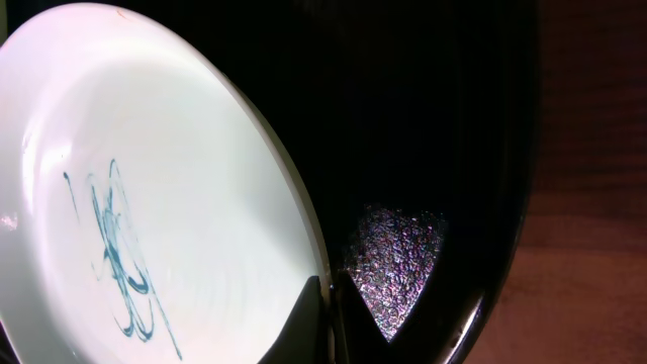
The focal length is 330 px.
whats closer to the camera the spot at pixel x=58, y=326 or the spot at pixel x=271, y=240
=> Closer: the spot at pixel x=271, y=240
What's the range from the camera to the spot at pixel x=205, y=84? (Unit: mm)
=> Around 112 mm.
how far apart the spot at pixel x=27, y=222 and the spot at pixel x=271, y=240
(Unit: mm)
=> Straight line: 130 mm.
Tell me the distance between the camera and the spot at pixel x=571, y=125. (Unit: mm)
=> Roughly 102 mm from the viewpoint.
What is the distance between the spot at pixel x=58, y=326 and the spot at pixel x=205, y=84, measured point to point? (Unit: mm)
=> roughly 147 mm
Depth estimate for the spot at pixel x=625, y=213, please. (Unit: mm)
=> Looks like 104 mm.
